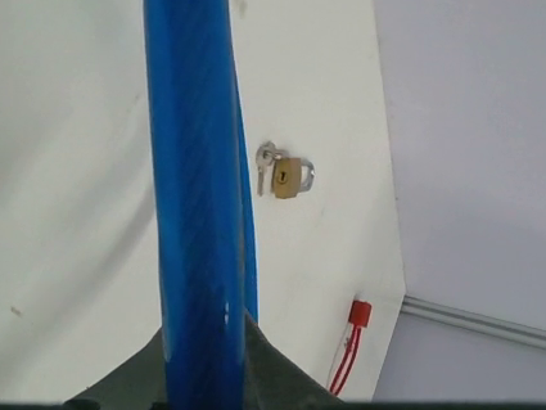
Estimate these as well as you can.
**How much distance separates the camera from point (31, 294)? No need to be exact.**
about 19 cm

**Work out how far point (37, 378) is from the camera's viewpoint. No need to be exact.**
about 20 cm

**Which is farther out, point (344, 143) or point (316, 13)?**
point (344, 143)

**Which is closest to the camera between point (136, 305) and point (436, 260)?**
point (136, 305)

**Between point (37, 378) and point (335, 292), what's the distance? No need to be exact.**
about 41 cm

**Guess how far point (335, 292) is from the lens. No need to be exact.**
about 57 cm

